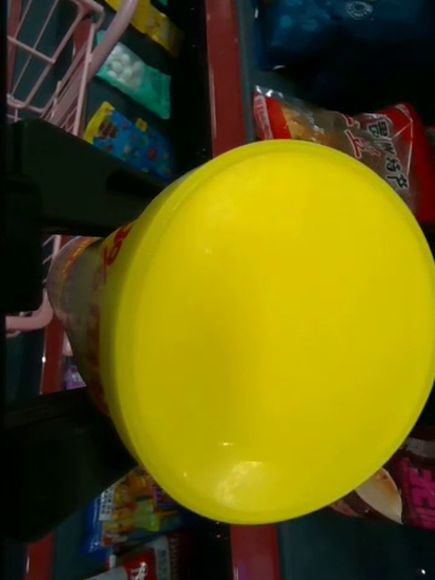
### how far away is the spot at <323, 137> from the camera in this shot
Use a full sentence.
From the viewpoint of this photo, the spot at <323, 137> is 481 millimetres away.

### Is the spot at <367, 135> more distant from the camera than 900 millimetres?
no

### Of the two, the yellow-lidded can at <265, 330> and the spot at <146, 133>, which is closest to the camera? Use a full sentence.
Looking at the yellow-lidded can at <265, 330> and the spot at <146, 133>, what sits nearer the lens is the yellow-lidded can at <265, 330>.

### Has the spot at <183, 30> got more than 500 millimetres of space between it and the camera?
yes

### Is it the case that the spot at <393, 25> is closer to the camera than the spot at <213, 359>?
no

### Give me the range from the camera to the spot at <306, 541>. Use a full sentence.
The photo places the spot at <306, 541> at a depth of 366 millimetres.

